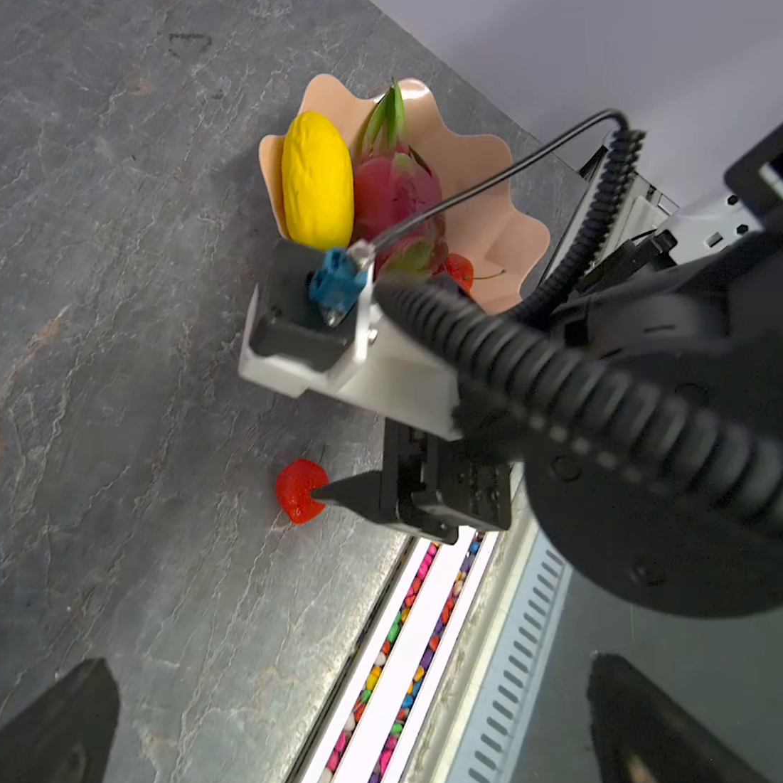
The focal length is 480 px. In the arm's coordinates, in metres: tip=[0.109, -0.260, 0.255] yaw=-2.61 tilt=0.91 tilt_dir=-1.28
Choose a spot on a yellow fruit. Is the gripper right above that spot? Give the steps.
Yellow fruit: pixel (316, 163)
Spot straight below the gripper: (225, 654)
Offset right in the image: about 0.030 m
Offset up in the image: about 0.294 m
Image right, in the arm's axes = (cos(yaw), sin(yaw)) = (cos(-2.61), sin(-2.61)) = (-0.862, -0.507)
Image up, in the arm's axes = (-sin(yaw), cos(yaw)) = (0.507, -0.862)
Move = offset right * image right + offset up * image up = 0.030 * (-0.862, -0.507) + 0.294 * (0.507, -0.862) = (0.123, -0.269) m
New position = tip + move = (0.109, -0.260) + (0.123, -0.269) = (0.232, -0.529) m
Length of the move = sqrt(0.123^2 + (-0.269)^2) = 0.296 m
Lined up (within 0.02 m)? 0.296 >= 0.02, so no
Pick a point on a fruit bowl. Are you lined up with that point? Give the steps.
Fruit bowl: pixel (497, 237)
Spot straight below the gripper: (225, 654)
Offset right in the image: about 0.216 m
Offset up in the image: about 0.326 m
Image right, in the arm's axes = (cos(yaw), sin(yaw)) = (cos(-2.61), sin(-2.61)) = (-0.862, -0.507)
Image up, in the arm's axes = (-sin(yaw), cos(yaw)) = (0.507, -0.862)
Move = offset right * image right + offset up * image up = 0.216 * (-0.862, -0.507) + 0.326 * (0.507, -0.862) = (-0.021, -0.391) m
New position = tip + move = (0.109, -0.260) + (-0.021, -0.391) = (0.088, -0.651) m
Length of the move = sqrt((-0.021)^2 + (-0.391)^2) = 0.392 m
Lined up (within 0.02 m)? 0.392 >= 0.02, so no
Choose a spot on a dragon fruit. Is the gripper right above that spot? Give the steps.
Dragon fruit: pixel (397, 186)
Spot straight below the gripper: (225, 654)
Offset right in the image: about 0.093 m
Offset up in the image: about 0.296 m
Image right, in the arm's axes = (cos(yaw), sin(yaw)) = (cos(-2.61), sin(-2.61)) = (-0.862, -0.507)
Image up, in the arm's axes = (-sin(yaw), cos(yaw)) = (0.507, -0.862)
Move = offset right * image right + offset up * image up = 0.093 * (-0.862, -0.507) + 0.296 * (0.507, -0.862) = (0.070, -0.302) m
New position = tip + move = (0.109, -0.260) + (0.070, -0.302) = (0.179, -0.562) m
Length of the move = sqrt(0.070^2 + (-0.302)^2) = 0.310 m
Lined up (within 0.02 m)? 0.310 >= 0.02, so no
